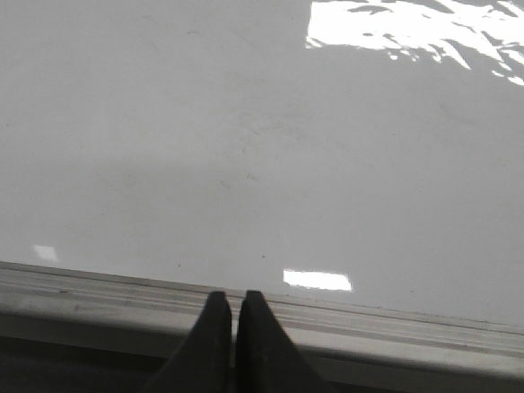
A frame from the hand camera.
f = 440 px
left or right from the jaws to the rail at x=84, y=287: left
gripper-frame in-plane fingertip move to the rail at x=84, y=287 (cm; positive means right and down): (-6, 3)
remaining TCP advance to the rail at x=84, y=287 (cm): 6
